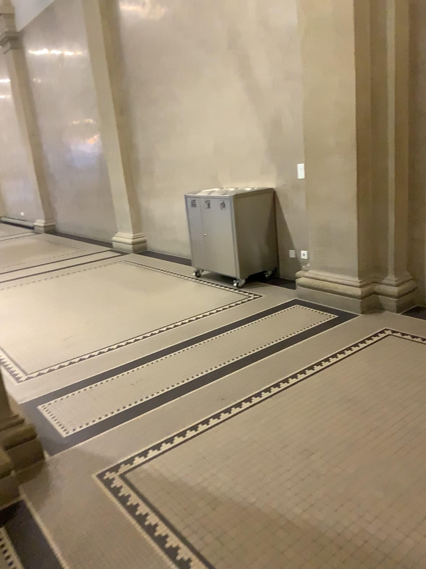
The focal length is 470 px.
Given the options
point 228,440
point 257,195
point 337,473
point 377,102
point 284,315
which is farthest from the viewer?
point 257,195

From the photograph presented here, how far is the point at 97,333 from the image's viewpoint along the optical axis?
4168mm

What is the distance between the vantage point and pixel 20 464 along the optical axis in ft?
7.55

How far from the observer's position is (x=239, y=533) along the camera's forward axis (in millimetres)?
1853

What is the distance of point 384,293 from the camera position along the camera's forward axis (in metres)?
4.00

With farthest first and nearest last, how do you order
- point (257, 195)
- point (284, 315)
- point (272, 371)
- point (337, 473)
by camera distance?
point (257, 195) > point (284, 315) > point (272, 371) > point (337, 473)

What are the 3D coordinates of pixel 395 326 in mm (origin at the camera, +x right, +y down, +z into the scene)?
(1421, 376, 3662)

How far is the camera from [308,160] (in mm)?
4230

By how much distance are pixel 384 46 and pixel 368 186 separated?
1.06m

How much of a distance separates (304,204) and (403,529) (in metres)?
3.10

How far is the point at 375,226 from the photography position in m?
3.99

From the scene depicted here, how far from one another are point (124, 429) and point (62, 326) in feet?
6.60

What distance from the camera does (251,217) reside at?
492cm

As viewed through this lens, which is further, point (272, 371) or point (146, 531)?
point (272, 371)

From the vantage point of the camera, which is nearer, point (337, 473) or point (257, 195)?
point (337, 473)

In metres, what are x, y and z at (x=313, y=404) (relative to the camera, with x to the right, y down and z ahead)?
(0.58, 0.73, 2.71)

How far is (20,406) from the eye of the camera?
279 cm

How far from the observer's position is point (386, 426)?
7.95 ft

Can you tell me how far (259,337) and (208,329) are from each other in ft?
1.61

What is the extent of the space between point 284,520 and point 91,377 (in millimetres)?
1840

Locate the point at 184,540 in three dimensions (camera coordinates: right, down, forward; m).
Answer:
(-0.11, 1.03, 1.85)

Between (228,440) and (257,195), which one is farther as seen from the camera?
(257,195)

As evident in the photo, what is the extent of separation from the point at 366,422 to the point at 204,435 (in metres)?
0.86
